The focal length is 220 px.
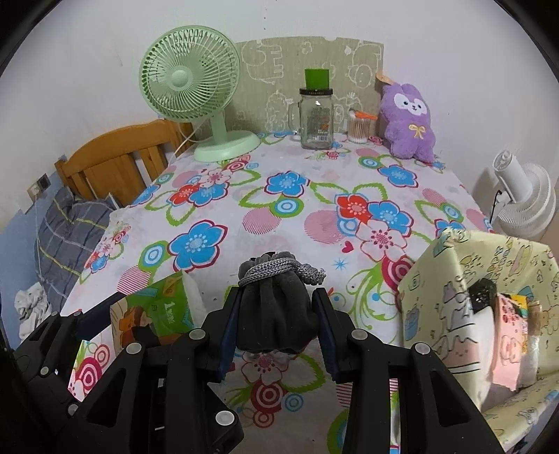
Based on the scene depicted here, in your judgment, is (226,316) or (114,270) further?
(114,270)

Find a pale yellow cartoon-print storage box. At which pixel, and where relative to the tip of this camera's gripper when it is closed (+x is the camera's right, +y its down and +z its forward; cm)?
[454, 297], offset (10.3, -0.3, -3.8)

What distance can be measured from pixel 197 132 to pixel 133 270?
1.685 feet

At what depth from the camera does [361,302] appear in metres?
0.197

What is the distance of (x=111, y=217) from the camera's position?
1.846 feet

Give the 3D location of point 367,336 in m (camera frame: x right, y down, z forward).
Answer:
(0.035, 0.038, 0.073)

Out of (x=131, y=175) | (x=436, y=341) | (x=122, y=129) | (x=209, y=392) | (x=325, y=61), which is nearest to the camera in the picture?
(x=209, y=392)

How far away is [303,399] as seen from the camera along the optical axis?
0.458ft

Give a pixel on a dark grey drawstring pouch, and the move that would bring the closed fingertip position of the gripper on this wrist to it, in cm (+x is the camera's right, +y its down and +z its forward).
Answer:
(276, 311), offset (-0.2, -0.2, -3.0)

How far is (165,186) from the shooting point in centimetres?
40.7

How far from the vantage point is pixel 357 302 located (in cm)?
19.7

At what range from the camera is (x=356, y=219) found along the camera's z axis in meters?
0.277

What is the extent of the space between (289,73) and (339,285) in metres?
0.532

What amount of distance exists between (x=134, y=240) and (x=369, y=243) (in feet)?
1.148

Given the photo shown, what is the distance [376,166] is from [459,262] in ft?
1.114

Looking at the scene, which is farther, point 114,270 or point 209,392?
point 114,270

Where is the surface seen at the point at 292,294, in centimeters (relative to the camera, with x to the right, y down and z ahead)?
(0.8, 2.7, 10.5)

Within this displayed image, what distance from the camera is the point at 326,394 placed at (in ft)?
0.459

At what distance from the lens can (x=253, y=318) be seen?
0.327 ft

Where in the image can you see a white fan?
[524, 199]
